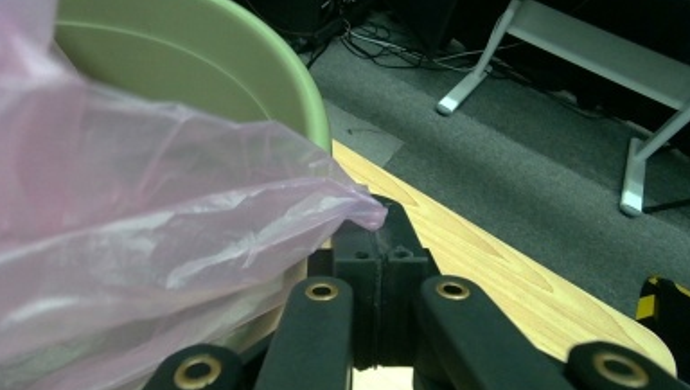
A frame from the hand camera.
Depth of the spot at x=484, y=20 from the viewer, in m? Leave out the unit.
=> 1.71
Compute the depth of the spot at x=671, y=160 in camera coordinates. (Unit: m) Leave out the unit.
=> 1.69
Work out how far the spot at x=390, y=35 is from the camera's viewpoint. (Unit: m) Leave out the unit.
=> 1.89
